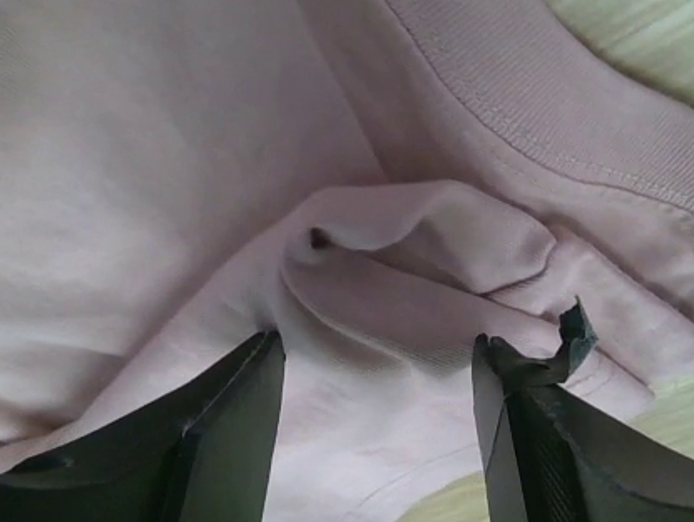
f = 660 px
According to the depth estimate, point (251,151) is 0.14 m from the camera.
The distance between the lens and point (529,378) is 0.11 m.
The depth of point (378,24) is 0.13 m.
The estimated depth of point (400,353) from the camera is 0.15 m.
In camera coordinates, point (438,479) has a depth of 0.22 m.
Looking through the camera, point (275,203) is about 0.15 m away.
